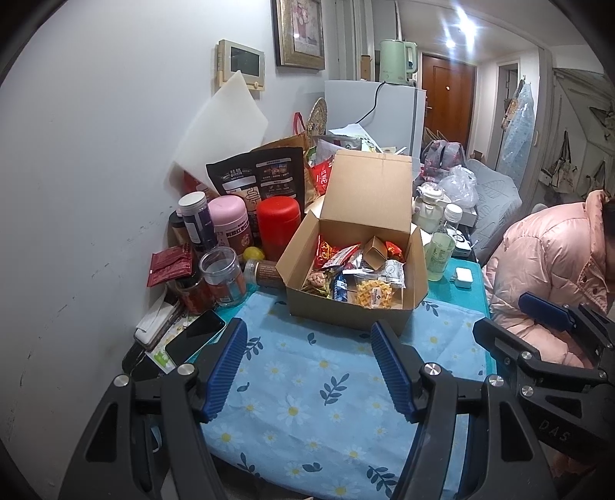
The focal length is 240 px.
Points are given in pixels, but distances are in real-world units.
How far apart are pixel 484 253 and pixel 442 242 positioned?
0.362 metres

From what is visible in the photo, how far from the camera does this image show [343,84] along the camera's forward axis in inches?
36.06

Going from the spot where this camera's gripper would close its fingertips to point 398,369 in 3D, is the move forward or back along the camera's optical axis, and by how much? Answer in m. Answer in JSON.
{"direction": "back", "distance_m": 0.049}

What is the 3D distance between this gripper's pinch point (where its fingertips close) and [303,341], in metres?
0.325

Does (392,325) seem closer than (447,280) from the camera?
Yes

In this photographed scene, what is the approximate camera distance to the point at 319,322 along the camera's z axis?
46.4 centimetres

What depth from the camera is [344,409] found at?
1.075ft

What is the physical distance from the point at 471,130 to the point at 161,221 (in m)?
4.290

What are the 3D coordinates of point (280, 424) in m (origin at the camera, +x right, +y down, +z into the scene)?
(-0.043, 0.261, 0.311)

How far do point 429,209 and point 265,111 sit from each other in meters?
0.654

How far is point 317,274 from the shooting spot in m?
0.486

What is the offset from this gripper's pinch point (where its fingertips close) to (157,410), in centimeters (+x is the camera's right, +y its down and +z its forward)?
(-5.6, 2.1, -6.9)

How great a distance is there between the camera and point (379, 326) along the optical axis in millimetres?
111

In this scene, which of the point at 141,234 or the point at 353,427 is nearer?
the point at 353,427

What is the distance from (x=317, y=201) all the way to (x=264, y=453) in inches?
25.33

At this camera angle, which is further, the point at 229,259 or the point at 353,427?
the point at 229,259

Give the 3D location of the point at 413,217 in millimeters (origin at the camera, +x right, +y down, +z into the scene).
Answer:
(324, -131, 657)

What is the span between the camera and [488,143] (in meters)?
2.236

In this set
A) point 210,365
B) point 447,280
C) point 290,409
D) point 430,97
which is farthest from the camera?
point 430,97

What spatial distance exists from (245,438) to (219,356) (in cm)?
32.2

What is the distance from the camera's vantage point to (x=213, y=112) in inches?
19.51

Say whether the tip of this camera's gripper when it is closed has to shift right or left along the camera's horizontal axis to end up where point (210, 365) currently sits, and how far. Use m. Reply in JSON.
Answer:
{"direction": "left", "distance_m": 0.037}

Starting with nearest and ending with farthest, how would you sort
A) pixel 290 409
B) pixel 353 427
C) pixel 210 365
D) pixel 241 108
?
pixel 210 365
pixel 353 427
pixel 290 409
pixel 241 108

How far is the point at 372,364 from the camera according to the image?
38.7 cm

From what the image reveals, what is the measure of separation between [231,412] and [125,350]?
314mm

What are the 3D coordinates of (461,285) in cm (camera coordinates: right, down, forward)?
(39.2, 6.4, 50.4)

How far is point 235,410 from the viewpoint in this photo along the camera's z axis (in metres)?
0.326
